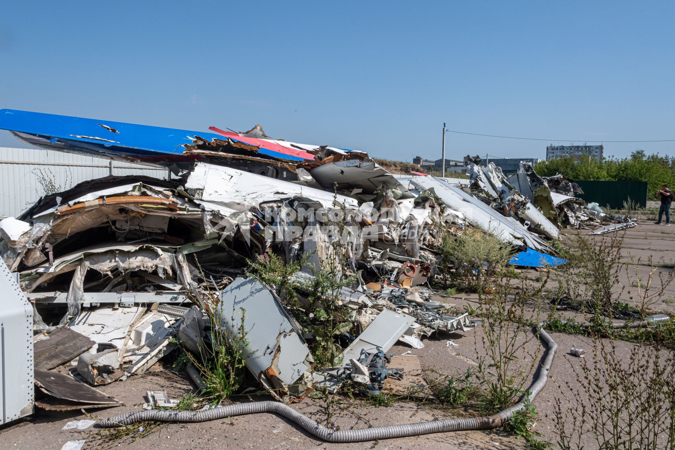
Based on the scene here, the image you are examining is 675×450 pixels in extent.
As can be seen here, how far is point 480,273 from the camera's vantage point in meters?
6.89

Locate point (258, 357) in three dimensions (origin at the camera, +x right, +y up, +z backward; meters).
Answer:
(-0.66, -1.11, -3.63)

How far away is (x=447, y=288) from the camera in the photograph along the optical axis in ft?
24.5

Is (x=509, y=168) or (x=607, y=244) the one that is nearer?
(x=607, y=244)

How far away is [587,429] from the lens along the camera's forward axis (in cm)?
317

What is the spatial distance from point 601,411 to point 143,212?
5.05m

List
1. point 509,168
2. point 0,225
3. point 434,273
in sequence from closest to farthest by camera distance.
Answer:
point 0,225 → point 434,273 → point 509,168

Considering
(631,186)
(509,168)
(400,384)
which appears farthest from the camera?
(509,168)

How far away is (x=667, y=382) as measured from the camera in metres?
2.38

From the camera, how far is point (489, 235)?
8.28 m

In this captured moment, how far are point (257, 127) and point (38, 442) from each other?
9.47 metres

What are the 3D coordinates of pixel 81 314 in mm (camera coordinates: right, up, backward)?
(-2911, -1022, -4930)

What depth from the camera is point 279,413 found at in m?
3.35

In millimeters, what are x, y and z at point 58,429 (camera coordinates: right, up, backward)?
(-2034, -1492, -3154)

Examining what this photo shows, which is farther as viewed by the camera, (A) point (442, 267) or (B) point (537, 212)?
(B) point (537, 212)

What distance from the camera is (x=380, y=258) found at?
739cm

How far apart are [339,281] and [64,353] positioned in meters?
2.80

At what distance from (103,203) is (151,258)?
84 centimetres

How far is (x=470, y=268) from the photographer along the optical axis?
7.46m

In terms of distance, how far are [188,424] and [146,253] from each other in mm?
2707

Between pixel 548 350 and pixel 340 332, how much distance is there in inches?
86.8

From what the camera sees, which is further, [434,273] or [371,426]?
[434,273]

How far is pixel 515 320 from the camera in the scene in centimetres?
374
